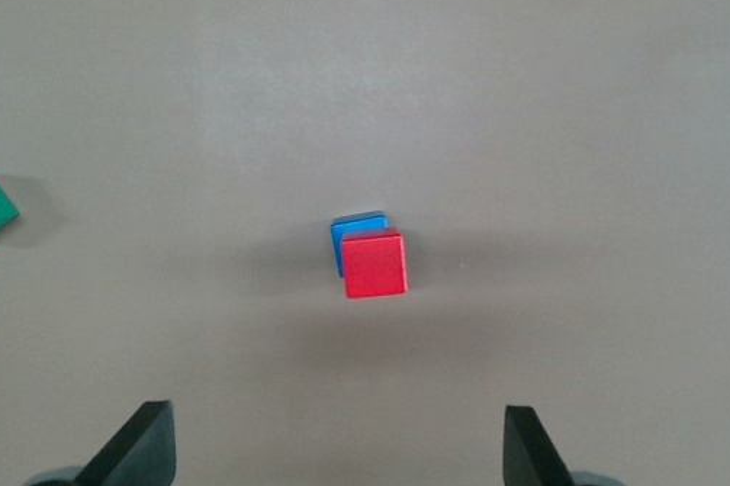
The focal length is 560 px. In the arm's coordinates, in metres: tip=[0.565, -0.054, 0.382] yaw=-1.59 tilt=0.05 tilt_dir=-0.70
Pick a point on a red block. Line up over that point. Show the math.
Red block: at (375, 264)
Where the gripper would land: (352, 261)
Error right in the picture ≈ 0.017 m
Error up in the picture ≈ -0.003 m
Picture right, in the arm's axes = (cos(yaw), sin(yaw)) = (cos(-1.59), sin(-1.59)) = (-0.019, -1.000)
Picture up, in the arm's axes = (-sin(yaw), cos(yaw)) = (1.000, -0.019)
Move = error right · picture right + error up · picture up = 0.017 · (-0.019, -1.000) + (-0.003) · (1.000, -0.019) = (-0.003, -0.017) m
New position = tip + move = (0.565, -0.054) + (-0.003, -0.017) = (0.562, -0.071) m
Length of the move = √((-0.003)² + (-0.017)²) = 0.017 m
Lined up already (within 0.02 m)? 0.017 < 0.02, so yes
